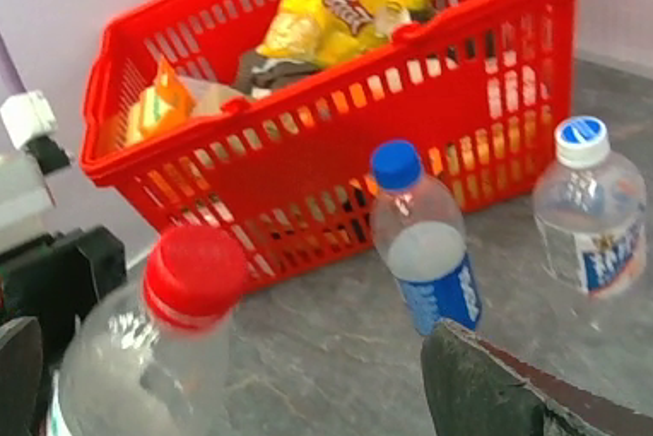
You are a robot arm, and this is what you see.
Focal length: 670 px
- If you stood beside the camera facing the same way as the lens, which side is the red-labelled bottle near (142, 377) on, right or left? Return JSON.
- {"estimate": "left"}
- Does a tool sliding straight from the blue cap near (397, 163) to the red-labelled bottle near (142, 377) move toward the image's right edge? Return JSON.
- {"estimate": "no"}
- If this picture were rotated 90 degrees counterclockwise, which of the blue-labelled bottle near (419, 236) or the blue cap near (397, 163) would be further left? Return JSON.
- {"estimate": "the blue cap"}
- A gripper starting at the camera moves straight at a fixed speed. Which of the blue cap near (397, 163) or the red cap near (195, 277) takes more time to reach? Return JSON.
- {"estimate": "the blue cap"}
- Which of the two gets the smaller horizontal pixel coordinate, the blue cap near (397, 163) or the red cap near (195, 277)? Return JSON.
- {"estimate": "the red cap"}
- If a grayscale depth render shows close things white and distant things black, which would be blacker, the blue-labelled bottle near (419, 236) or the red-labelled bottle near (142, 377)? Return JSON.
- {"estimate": "the blue-labelled bottle"}
